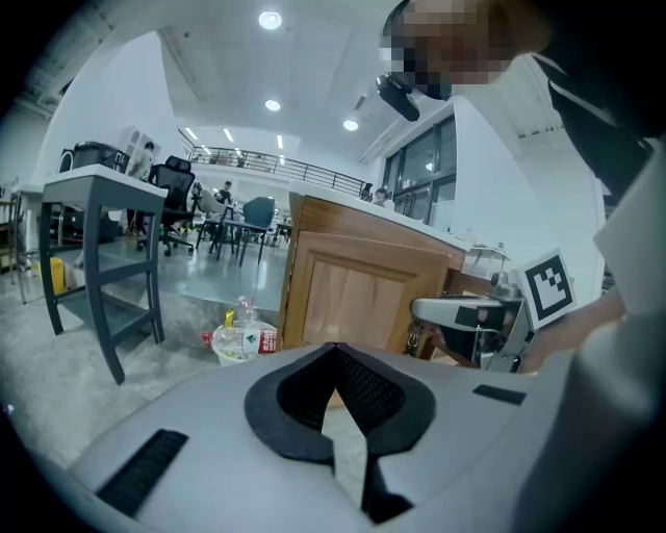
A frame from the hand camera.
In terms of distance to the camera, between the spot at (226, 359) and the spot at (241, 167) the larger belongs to the spot at (241, 167).
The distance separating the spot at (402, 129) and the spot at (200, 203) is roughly 5.63 m.
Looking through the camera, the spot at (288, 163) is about 5.24 m away.
